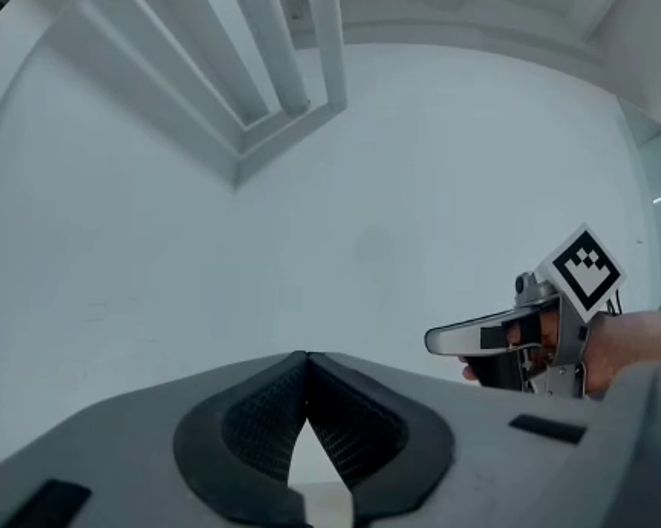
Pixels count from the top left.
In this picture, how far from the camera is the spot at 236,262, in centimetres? Maybe 96.8 cm.
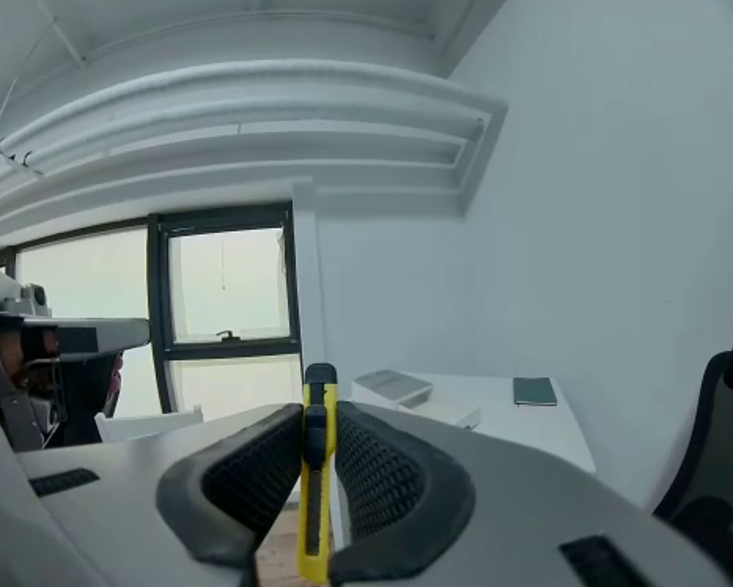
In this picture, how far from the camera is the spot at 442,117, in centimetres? Maybe 104.5 cm.
